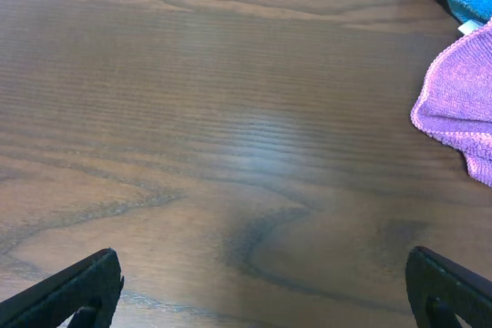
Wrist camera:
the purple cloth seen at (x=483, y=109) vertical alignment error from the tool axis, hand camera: up 2.0 centimeters
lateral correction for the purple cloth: right
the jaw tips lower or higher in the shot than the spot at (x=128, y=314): higher
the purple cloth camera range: 20.2 centimeters
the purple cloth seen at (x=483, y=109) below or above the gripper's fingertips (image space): above
